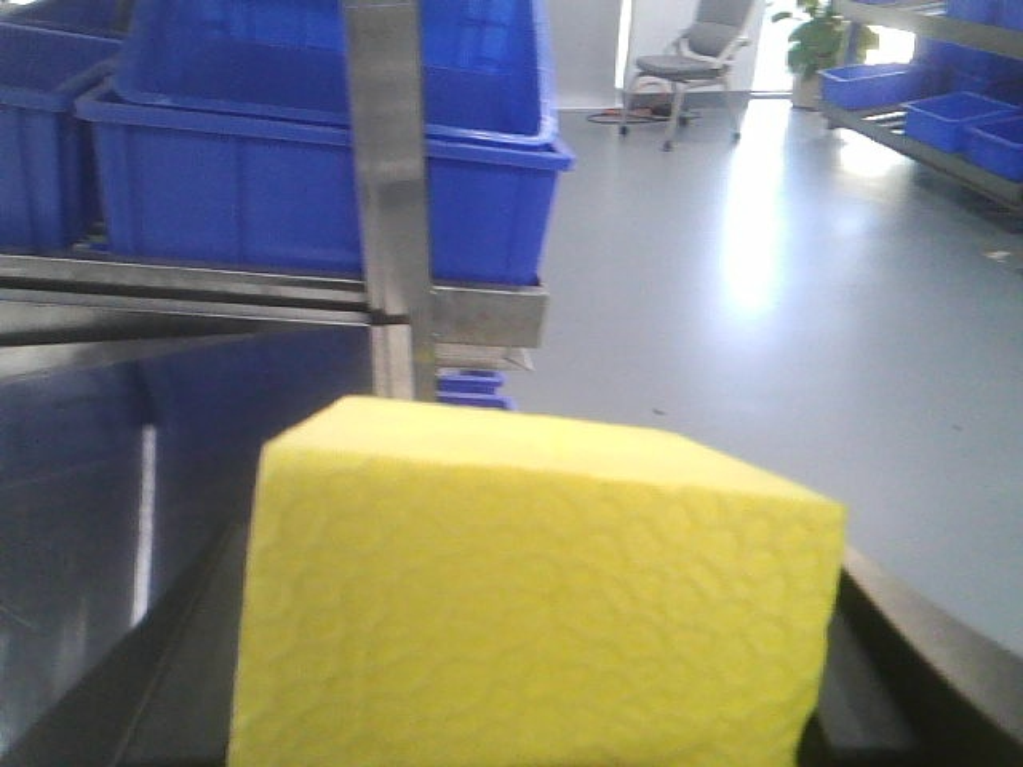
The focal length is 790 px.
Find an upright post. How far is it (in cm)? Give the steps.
Position in the image: (390, 192)
Opposite edges: (358, 201), (428, 198)
Apparent span = sqrt((428 - 358)^2 + (201 - 198)^2) = 70 px
Physical span: about 6.4 cm
Distance = focal length * physical span / apparent span = 790 * 6.4 / 70 = 72.2 cm
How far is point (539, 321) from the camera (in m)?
0.871
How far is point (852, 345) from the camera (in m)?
2.740
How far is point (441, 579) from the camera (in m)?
0.077
